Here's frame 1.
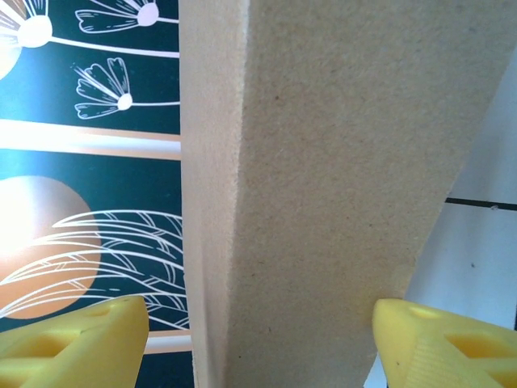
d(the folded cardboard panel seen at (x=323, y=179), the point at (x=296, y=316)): 4.3 cm
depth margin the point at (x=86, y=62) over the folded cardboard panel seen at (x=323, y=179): 43.8 cm
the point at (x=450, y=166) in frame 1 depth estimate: 7.4 cm
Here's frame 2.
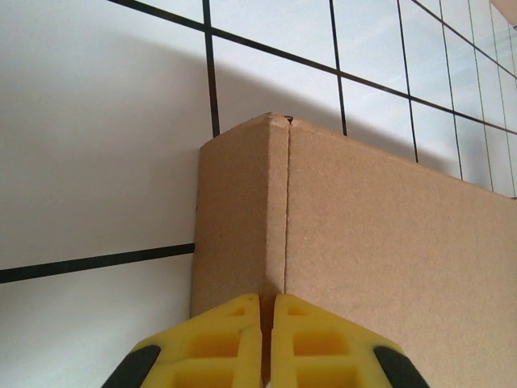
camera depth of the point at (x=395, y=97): 25.8 cm
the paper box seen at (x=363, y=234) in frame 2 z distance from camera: 12.0 cm
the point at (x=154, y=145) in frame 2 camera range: 12.8 cm
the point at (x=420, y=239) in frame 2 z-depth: 14.5 cm
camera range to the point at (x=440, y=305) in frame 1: 23.5 cm
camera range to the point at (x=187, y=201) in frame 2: 13.5 cm
